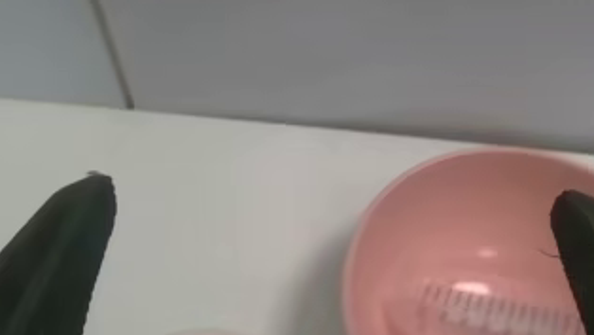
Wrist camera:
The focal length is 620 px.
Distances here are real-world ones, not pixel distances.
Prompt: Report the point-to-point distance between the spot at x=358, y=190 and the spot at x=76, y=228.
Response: 273mm.

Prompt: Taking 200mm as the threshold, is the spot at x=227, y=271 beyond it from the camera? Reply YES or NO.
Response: YES.

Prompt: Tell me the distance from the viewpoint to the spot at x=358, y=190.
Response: 363mm.

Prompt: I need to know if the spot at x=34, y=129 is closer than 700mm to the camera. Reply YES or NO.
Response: YES.

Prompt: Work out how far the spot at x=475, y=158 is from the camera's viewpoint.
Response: 290mm.

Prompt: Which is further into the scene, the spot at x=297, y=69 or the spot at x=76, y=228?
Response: The spot at x=297, y=69.

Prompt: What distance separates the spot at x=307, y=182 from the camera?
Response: 365mm.

